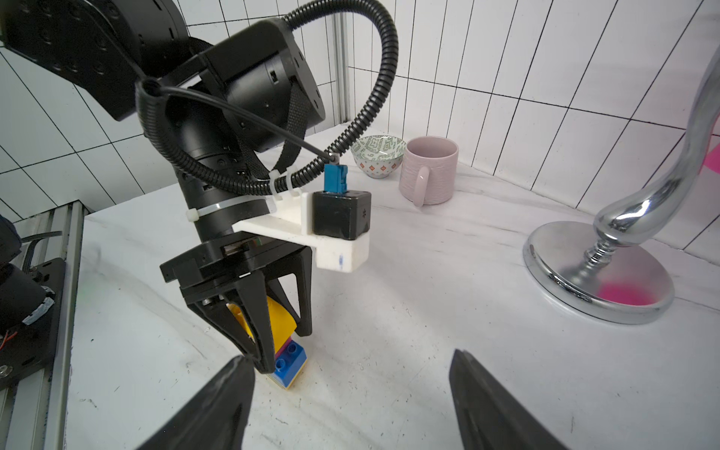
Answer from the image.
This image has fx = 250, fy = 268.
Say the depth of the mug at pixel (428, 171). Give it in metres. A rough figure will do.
Approximately 0.40 m.
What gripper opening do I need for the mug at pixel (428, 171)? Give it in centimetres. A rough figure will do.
Approximately 9 cm.
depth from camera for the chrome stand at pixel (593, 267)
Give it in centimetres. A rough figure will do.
Approximately 32 cm.
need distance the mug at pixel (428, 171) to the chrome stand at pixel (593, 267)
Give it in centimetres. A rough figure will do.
Approximately 24 cm.
